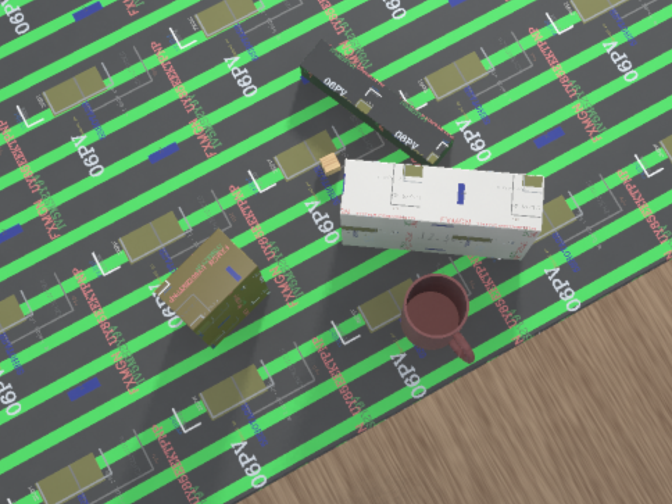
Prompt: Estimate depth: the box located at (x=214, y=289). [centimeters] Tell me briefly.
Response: 127 cm from the camera.

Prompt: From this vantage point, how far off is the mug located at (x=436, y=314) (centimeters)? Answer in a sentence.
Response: It's 143 cm away.

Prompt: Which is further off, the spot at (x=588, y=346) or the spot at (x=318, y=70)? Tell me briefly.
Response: Farther: the spot at (x=588, y=346)

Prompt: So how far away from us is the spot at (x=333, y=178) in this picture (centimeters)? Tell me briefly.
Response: Roughly 147 cm.

